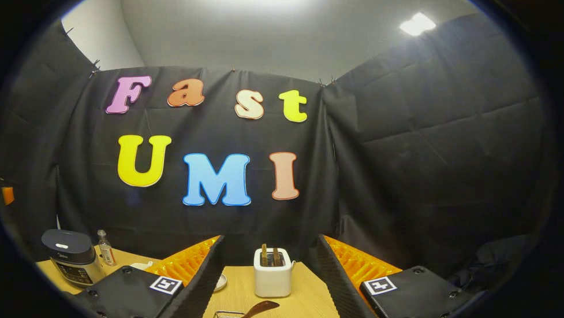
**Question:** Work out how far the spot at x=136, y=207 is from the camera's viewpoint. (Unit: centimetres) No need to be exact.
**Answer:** 73 centimetres

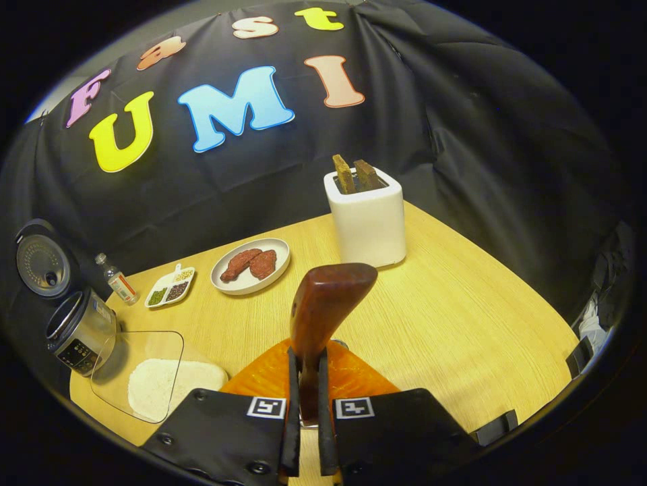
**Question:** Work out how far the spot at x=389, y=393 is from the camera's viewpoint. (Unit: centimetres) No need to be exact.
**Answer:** 6 centimetres

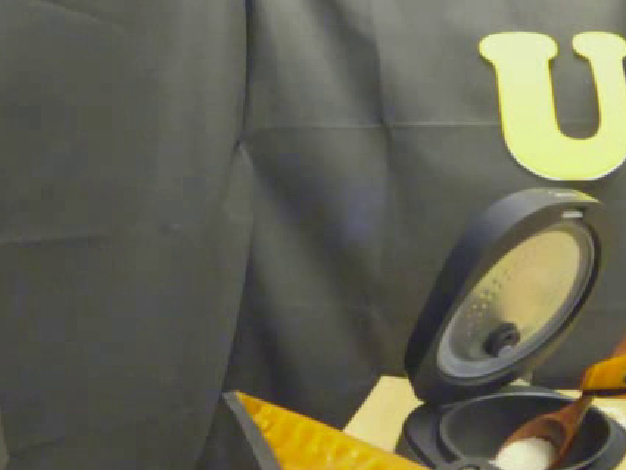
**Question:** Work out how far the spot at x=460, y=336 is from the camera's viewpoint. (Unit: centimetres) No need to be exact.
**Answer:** 51 centimetres

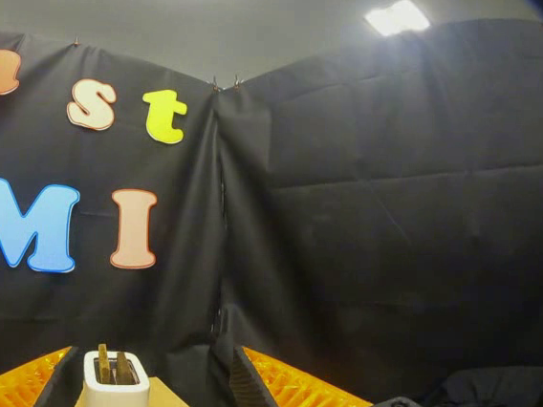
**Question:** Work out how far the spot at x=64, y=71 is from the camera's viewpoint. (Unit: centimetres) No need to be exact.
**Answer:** 91 centimetres

